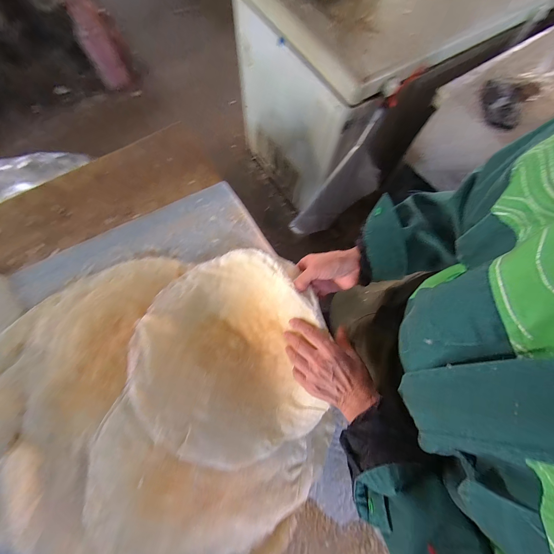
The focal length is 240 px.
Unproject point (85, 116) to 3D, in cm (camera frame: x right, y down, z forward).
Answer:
(-138.5, -115.9, 172.4)

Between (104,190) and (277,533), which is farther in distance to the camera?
(104,190)

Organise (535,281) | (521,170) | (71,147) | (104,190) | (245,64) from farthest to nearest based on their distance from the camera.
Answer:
1. (71,147)
2. (245,64)
3. (104,190)
4. (521,170)
5. (535,281)

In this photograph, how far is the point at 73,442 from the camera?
1.333 ft

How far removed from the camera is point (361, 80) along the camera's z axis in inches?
28.61

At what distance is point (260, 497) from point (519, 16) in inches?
70.08

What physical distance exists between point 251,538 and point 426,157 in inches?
44.76

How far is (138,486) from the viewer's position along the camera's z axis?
38.5 cm

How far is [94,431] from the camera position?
394 mm

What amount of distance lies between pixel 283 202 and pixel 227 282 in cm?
126.2

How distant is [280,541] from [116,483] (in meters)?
0.293

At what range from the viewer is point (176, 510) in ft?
1.264

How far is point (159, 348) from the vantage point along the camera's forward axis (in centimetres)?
42.4

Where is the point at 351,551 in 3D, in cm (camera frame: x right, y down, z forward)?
(13.2, 49.0, 42.5)

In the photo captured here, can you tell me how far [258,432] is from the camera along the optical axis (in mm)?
419

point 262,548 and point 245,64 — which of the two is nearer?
point 262,548

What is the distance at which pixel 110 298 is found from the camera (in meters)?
0.472

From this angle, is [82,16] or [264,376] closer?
[264,376]

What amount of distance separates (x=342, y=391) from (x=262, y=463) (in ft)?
0.699

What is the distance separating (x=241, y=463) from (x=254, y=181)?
1619 millimetres

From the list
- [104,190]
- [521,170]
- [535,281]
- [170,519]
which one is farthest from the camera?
[104,190]

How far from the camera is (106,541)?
0.378m

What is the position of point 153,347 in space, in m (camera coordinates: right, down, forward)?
(-0.220, 0.126, 0.424)
